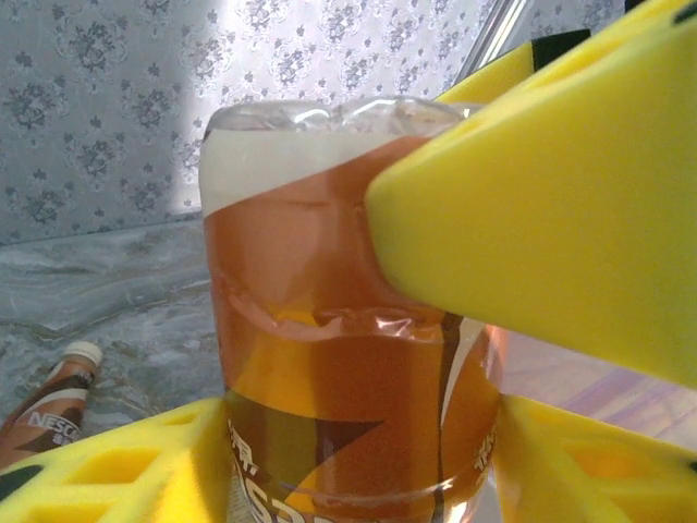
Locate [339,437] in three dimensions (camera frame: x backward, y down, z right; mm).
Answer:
(-70, 29, -2)

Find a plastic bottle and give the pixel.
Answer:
(349, 327)

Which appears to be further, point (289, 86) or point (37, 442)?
point (289, 86)

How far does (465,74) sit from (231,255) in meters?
0.808

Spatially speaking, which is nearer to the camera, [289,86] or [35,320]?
[35,320]

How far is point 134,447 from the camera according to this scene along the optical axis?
0.070 m

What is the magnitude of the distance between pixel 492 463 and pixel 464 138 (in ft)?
0.244

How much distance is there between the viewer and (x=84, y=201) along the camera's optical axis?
1.728 feet

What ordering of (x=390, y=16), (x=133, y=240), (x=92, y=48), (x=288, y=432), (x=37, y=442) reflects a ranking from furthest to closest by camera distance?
1. (x=390, y=16)
2. (x=133, y=240)
3. (x=92, y=48)
4. (x=37, y=442)
5. (x=288, y=432)

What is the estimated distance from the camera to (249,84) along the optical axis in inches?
21.61

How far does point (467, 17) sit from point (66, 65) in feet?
1.904

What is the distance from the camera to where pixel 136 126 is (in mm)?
501

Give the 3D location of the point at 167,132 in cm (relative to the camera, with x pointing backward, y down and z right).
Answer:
(-52.7, -16.1, -23.2)

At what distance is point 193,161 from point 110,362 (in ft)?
0.925

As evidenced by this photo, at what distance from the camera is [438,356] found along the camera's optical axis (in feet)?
0.221

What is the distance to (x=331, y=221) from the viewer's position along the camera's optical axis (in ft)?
0.198

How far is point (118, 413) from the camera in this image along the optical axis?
0.405 metres

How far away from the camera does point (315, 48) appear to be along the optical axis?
56.7cm
